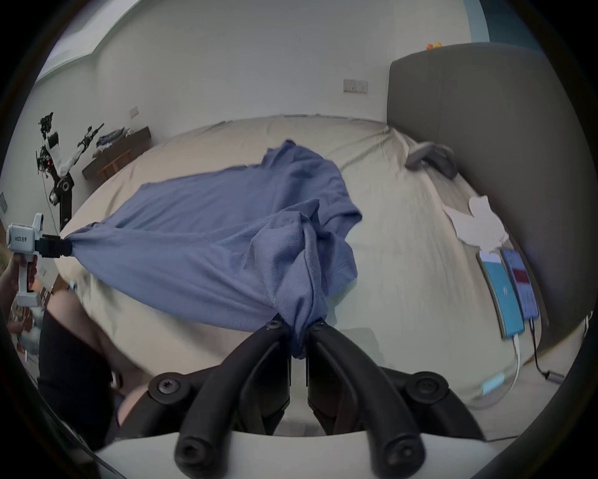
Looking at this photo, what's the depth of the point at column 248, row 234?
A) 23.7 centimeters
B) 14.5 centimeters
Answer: A
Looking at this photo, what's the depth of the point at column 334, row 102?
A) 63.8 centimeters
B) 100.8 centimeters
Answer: B
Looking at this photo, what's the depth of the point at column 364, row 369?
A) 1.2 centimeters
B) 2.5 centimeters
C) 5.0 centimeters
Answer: C
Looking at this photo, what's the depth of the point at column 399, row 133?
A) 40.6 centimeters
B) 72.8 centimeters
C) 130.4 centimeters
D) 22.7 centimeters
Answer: B
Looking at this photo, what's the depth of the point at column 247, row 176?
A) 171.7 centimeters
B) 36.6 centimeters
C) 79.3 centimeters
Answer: B
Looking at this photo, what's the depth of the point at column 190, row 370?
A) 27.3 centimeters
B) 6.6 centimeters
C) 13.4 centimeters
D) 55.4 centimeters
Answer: C
